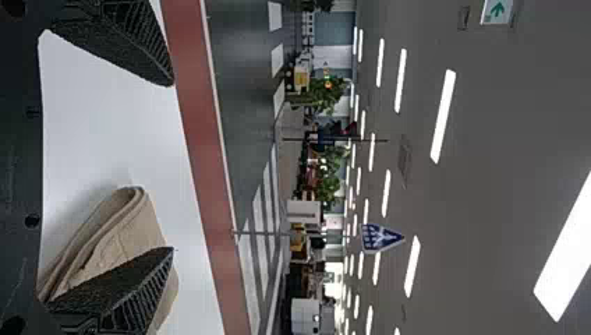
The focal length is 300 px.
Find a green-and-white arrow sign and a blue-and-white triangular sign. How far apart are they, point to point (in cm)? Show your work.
Green-and-white arrow sign: pixel (501, 16), depth ≈ 252.7 cm
Blue-and-white triangular sign: pixel (381, 239), depth ≈ 334.5 cm
Difference in the image plane ≈ 222.6 cm
Depth difference = 334.5 - 252.7 = 81.8 cm
Straight-line distance = √(difference in the image plane² + depth difference²) = √(222.6² + 81.8²) = 237.2 cm
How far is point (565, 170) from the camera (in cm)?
201.9
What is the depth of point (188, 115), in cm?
251.3
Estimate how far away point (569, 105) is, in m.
1.99
